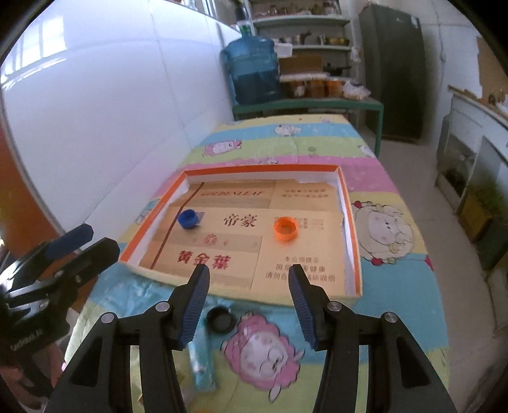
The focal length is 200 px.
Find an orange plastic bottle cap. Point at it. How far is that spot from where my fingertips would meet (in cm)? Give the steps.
Where the fingertips would meet: pixel (251, 271), depth ≈ 12.9 cm
Orange plastic bottle cap: pixel (286, 229), depth ≈ 25.0 cm
Forward = object depth - fingertip depth = 25.0 - 12.9 = 12.1 cm
Right of the fingertips ≈ 4.5 cm
Down from the fingertips ≈ -2.1 cm
Distance = sqrt(forward^2 + right^2 + down^2) = sqrt(12.1^2 + 4.5^2 + (-2.1)^2) = 13.1 cm
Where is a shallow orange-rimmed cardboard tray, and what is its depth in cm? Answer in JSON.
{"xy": [349, 222], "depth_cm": 21.6}
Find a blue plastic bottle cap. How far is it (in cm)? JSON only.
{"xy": [189, 219], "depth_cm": 28.4}
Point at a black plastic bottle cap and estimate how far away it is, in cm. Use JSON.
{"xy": [219, 320], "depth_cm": 17.6}
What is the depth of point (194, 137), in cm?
58.6
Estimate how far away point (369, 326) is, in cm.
6.3
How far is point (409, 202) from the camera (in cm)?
91.3
